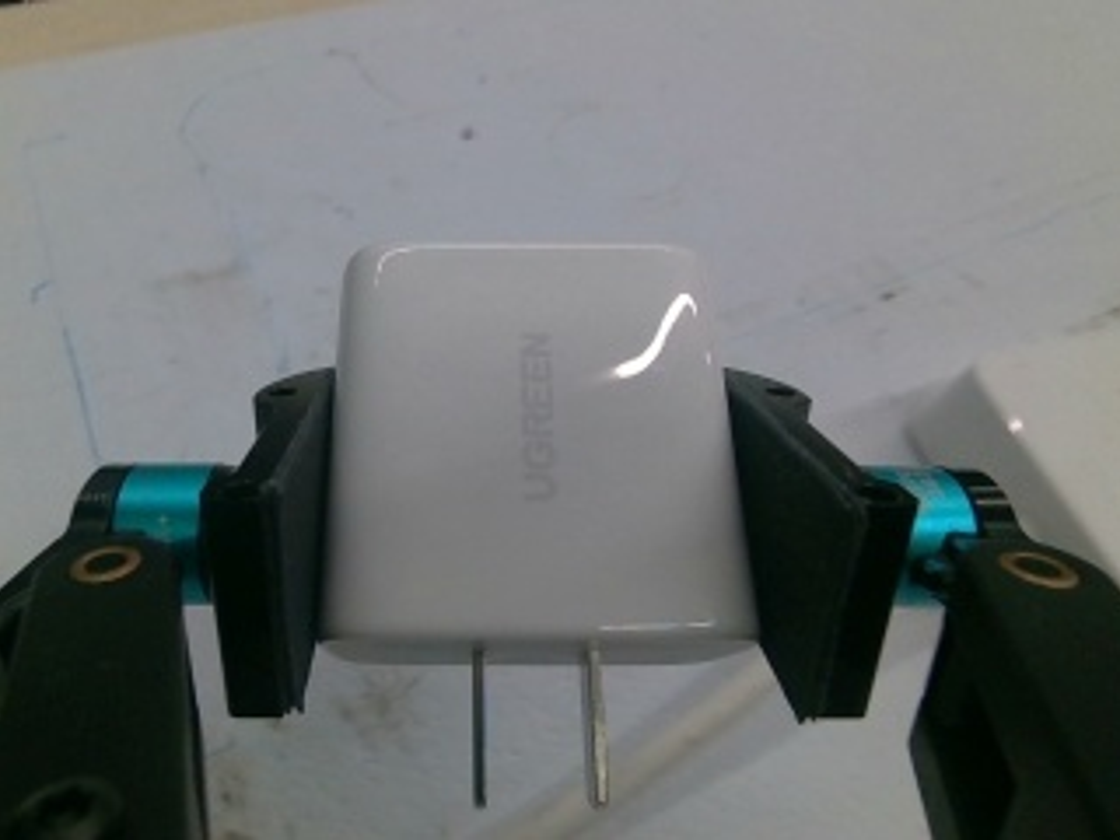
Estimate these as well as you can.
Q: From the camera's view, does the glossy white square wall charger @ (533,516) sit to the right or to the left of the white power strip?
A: Left
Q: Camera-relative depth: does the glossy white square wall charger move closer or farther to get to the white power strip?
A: Farther
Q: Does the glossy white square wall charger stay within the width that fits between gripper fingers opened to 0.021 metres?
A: No
